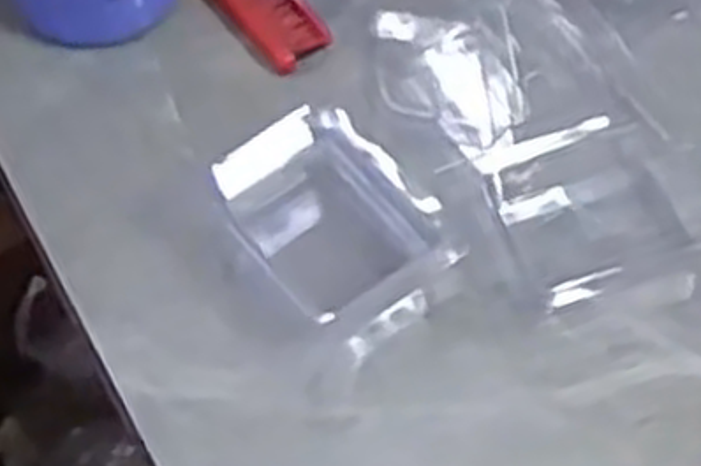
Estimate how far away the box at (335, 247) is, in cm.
48.2
